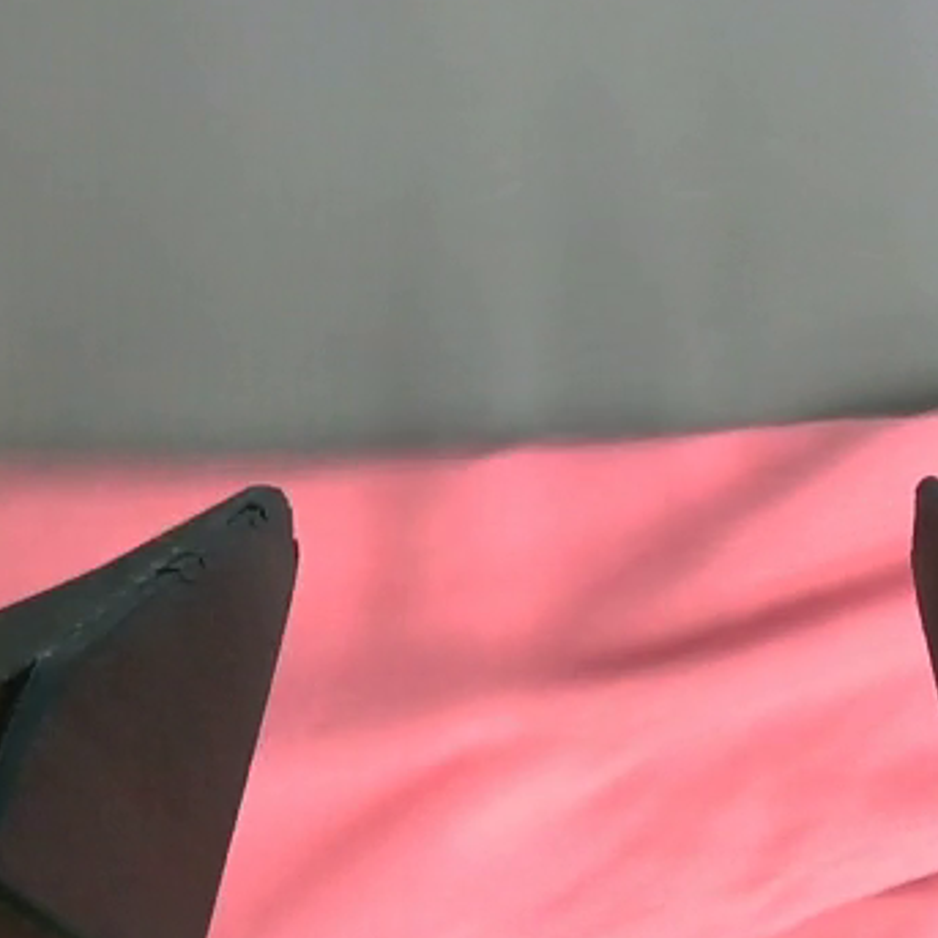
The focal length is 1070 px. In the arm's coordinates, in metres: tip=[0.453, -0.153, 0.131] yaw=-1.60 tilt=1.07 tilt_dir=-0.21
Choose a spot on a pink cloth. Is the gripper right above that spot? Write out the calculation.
Pink cloth: pixel (605, 761)
Spot straight below the gripper: (467, 528)
Gap right in the image ~ 0.035 m
Gap up in the image ~ -0.053 m
Image right, in the arm's axes = (cos(yaw), sin(yaw)) = (cos(-1.60), sin(-1.60)) = (-0.029, -1.000)
Image up, in the arm's axes = (-sin(yaw), cos(yaw)) = (1.000, -0.029)
Move = gap right * image right + gap up * image up = 0.035 * (-0.029, -1.000) + (-0.053) * (1.000, -0.029) = (-0.054, -0.033) m
Target = tip + move = (0.453, -0.153) + (-0.054, -0.033) = (0.399, -0.186) m
Length of the move = sqrt((-0.054)**2 + (-0.033)**2) = 0.063 m
Lined up (within 0.02 m)? 0.063 >= 0.02, so no
